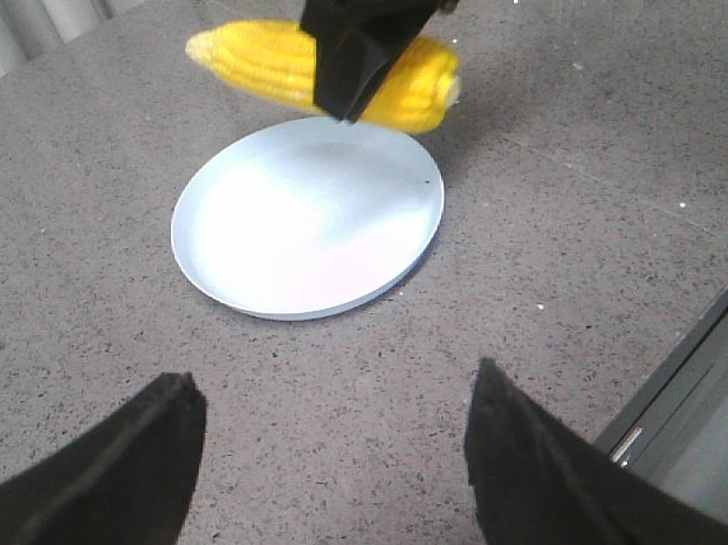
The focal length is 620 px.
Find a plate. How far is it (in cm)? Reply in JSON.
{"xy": [315, 210], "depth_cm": 43.1}
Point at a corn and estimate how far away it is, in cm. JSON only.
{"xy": [264, 57], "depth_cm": 36.8}
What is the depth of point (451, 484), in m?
0.30
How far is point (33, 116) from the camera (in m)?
0.57
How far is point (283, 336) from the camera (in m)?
0.37
